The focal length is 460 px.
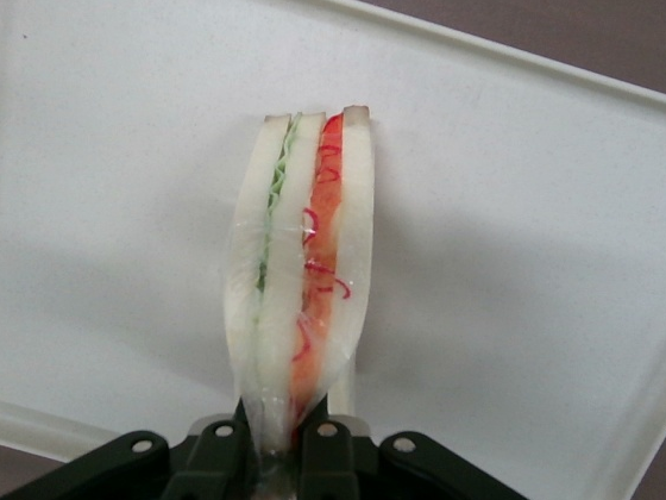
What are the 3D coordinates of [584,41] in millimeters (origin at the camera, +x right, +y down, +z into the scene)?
(109, -91, 201)

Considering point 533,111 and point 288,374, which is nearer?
point 288,374

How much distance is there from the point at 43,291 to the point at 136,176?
83 millimetres

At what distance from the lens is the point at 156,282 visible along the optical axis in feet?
0.773

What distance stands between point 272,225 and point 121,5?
132mm

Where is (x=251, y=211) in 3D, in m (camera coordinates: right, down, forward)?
(-0.029, -0.014, 0.165)

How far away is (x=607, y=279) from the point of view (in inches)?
8.94

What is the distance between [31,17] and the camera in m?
0.204

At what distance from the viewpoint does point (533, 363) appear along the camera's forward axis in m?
0.240

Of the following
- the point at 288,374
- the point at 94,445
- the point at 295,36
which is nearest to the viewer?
the point at 288,374

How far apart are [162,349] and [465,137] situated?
188mm

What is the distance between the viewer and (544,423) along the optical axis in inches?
9.78

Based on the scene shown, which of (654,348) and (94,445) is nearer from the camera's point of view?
(654,348)

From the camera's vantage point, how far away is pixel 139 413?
0.840 feet

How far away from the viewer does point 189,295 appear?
0.777ft

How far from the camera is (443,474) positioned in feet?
0.326

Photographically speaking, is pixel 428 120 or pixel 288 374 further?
pixel 428 120

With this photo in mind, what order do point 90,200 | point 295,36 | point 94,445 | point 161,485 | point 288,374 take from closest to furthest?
point 161,485
point 288,374
point 295,36
point 90,200
point 94,445

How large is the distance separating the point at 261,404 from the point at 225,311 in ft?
0.108

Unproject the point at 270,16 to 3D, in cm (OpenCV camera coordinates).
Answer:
(-2.8, -10.3, 20.2)

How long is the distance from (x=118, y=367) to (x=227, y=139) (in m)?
0.138

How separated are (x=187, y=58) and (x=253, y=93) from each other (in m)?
0.034

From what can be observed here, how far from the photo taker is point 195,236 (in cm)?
22.9
